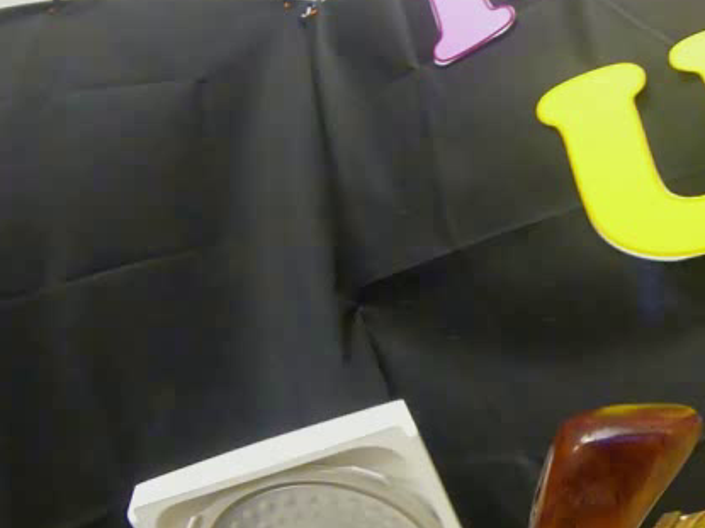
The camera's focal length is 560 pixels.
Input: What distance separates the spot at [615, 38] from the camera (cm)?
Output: 64.6 cm.
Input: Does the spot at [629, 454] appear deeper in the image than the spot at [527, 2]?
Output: Nope.
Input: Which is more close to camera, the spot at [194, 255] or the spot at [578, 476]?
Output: The spot at [578, 476].
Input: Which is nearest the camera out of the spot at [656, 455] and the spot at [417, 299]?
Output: The spot at [656, 455].
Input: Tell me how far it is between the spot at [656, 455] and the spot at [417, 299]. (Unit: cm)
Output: 92.5 cm.
